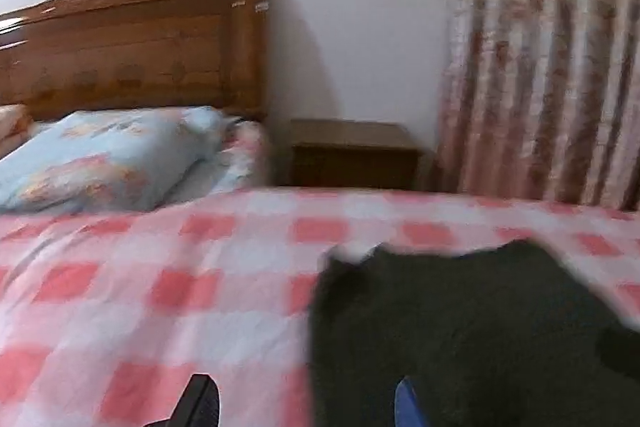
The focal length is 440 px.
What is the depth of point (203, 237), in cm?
42.5
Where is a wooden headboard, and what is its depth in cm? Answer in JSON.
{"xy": [181, 43], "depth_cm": 149.6}
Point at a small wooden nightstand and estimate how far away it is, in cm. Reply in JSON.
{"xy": [332, 153], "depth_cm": 148.8}
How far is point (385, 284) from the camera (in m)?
0.273
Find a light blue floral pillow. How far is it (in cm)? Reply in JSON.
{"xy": [113, 159], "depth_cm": 84.4}
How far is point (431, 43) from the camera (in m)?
1.573
